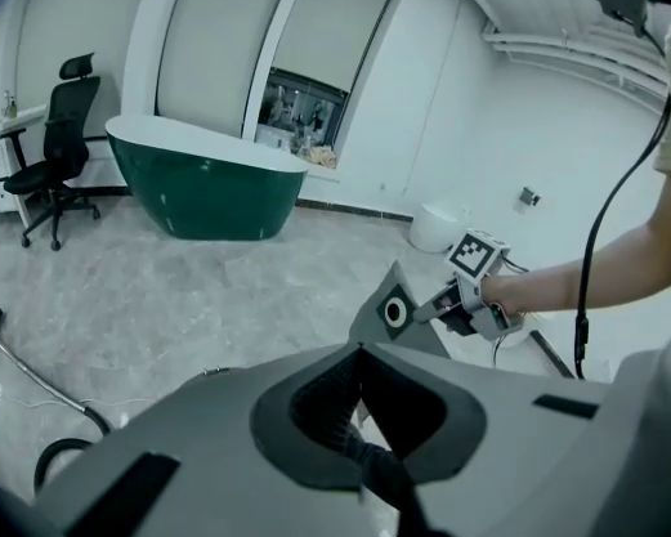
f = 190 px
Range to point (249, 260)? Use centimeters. 114 centimeters
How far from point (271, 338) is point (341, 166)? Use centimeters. 159 centimeters
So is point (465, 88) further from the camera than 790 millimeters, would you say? yes
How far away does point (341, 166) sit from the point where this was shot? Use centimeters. 172 centimeters
